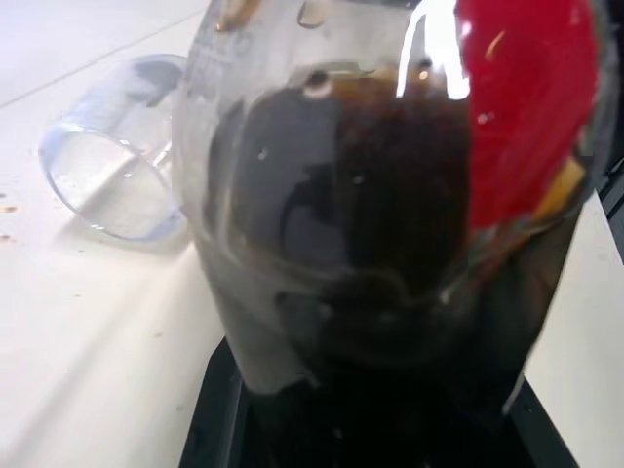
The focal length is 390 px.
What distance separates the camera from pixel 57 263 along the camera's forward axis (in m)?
0.163

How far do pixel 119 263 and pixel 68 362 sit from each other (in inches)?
1.80

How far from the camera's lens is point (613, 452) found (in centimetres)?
11.6

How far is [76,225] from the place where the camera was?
0.179 meters

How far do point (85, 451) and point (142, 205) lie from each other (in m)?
0.113

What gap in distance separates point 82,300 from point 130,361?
0.036 m

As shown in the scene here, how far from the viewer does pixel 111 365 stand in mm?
133

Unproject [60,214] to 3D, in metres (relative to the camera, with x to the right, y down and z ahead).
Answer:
(-0.119, -0.012, 0.183)

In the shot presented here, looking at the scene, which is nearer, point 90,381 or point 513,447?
point 513,447

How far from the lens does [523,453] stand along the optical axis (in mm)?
60

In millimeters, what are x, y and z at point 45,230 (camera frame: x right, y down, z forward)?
(-122, -4, 175)

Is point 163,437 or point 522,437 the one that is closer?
point 522,437

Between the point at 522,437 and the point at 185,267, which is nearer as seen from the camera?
the point at 522,437

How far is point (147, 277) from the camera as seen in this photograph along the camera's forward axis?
0.529 feet

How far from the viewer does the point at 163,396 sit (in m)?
0.127

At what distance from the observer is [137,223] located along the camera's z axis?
183 millimetres

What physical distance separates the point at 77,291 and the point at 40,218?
5.3cm
